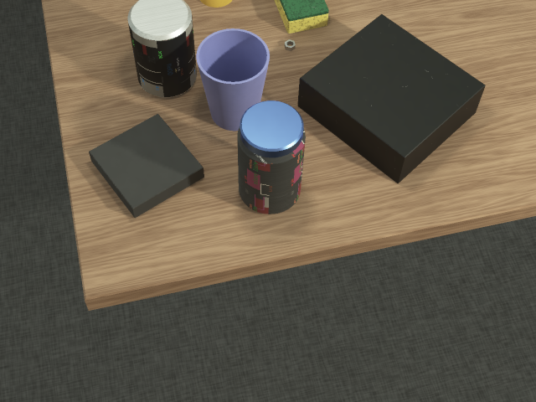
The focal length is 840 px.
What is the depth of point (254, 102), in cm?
97.8
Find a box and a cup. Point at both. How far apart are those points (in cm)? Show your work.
Box: pixel (146, 165), depth ≈ 96.4 cm
Cup: pixel (232, 65), depth ≈ 100.9 cm
Difference in the image plane ≈ 15.5 cm
Depth difference = 100.9 - 96.4 = 4.5 cm
Straight-line distance = √(difference in the image plane² + depth difference²) = √(15.5² + 4.5²) = 16.1 cm
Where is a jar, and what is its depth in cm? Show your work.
Position in the image: (270, 157)
Opposite edges: (238, 157), (303, 157)
Apparent span = 303 - 238 = 65 px
Actual span ≈ 6.9 cm
Distance = focal length · actual span / apparent span = 840 · 6.9 / 65 = 89.2 cm
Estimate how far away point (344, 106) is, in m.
0.972
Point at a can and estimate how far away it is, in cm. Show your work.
Position in the image: (163, 46)
Opposite edges: (133, 50), (193, 45)
Apparent span = √((193 - 133)² + (50 - 45)²) = 60 px
Actual span ≈ 7.0 cm
Distance = focal length · actual span / apparent span = 840 · 7.0 / 60 = 98.0 cm
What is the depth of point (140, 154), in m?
0.972
